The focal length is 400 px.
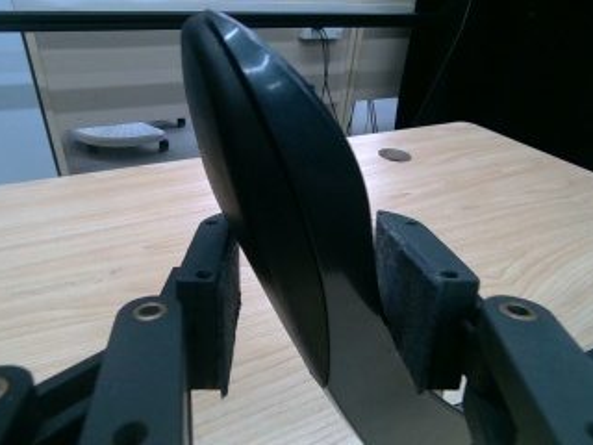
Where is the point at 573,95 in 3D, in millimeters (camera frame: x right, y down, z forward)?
(831, -383, 1270)

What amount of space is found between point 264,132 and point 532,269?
0.411 metres

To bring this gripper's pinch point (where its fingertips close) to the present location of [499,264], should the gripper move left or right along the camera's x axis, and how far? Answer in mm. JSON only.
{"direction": "right", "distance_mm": 196}

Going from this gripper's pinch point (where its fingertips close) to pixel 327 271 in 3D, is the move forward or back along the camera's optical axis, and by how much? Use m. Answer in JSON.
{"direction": "back", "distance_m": 0.035}

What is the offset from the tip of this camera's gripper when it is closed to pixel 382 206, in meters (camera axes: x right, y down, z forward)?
(0.099, -0.026, 0.369)

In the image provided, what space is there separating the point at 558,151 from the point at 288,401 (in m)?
1.412

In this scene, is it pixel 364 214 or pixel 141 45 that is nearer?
pixel 364 214

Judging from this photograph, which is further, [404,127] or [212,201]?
[404,127]

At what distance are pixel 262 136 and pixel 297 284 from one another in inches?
1.19

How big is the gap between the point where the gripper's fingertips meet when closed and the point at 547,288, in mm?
356

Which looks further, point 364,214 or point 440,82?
point 440,82

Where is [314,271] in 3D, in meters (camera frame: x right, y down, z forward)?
(0.003, 0.010, 0.079)

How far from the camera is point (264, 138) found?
7.1 cm

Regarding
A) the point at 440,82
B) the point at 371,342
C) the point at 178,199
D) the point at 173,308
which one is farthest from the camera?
the point at 440,82

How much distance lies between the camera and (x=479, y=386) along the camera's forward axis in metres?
0.070

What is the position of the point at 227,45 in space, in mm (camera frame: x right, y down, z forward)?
(-13, -32, 71)

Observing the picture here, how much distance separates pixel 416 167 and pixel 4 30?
0.908 metres

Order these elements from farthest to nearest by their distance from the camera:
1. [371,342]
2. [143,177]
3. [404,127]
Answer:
[404,127] → [143,177] → [371,342]

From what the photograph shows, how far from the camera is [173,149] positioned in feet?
6.414

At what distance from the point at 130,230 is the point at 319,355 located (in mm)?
353

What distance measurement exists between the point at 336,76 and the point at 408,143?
1.136 m

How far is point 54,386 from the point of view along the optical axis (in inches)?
2.31

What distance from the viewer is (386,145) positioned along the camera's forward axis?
65.2cm

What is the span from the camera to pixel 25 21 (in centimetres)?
83.8

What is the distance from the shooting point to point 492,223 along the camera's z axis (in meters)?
0.472

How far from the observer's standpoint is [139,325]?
64mm

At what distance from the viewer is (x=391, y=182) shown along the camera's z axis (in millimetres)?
538
